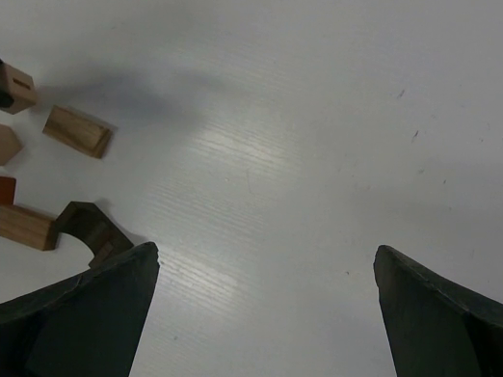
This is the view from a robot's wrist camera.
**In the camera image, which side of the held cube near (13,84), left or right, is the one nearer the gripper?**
Right

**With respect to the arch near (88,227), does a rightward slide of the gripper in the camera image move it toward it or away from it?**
Away from it

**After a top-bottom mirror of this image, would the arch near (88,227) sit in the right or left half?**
Left

